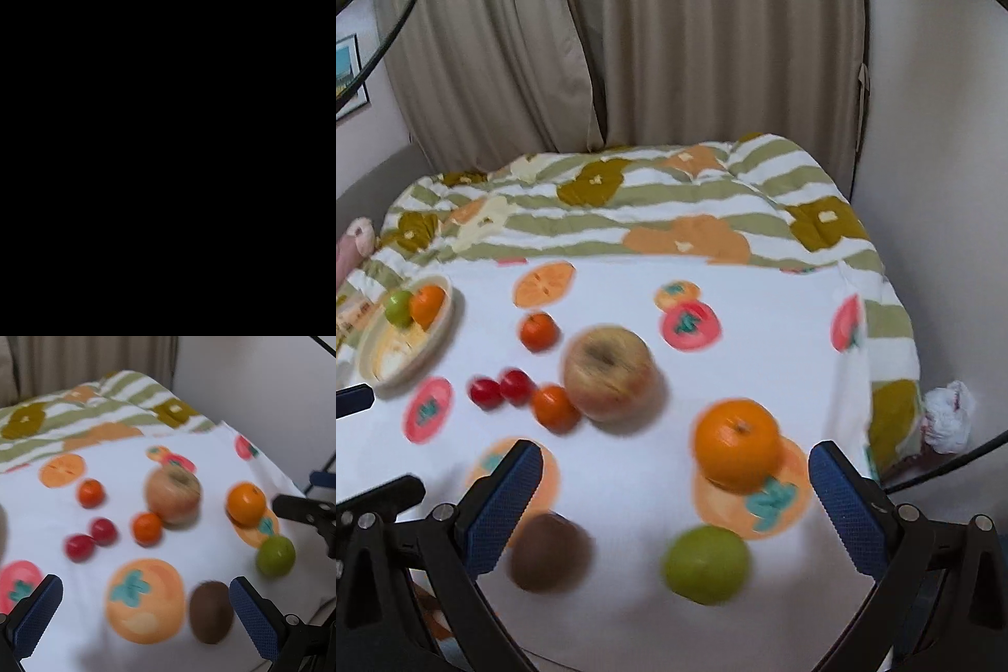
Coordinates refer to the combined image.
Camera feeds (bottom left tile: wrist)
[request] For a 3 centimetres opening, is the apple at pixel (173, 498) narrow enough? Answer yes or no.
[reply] No.
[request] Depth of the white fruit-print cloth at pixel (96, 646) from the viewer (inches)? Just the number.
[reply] 6.6
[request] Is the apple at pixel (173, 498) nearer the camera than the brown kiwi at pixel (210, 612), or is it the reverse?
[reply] brown kiwi
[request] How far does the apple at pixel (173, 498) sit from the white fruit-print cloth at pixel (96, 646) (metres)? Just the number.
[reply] 0.174
